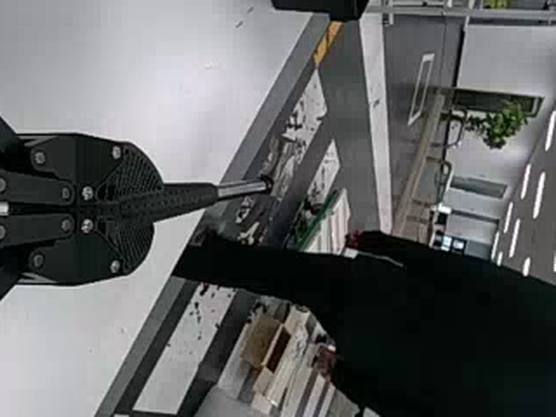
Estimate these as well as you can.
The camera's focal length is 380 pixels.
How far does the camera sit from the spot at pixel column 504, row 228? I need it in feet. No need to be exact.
Maybe 33 feet.
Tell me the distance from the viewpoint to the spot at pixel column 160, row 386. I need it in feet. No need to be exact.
6 feet from the camera.
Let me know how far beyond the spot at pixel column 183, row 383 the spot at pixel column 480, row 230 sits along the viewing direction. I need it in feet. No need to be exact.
Looks like 29 feet.
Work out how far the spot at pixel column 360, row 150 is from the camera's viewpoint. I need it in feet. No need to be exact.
13 feet.
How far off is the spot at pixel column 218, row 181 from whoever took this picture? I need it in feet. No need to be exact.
About 2 feet.
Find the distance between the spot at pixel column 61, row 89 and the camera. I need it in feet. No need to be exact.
The spot at pixel column 61, row 89 sits about 1 foot away.
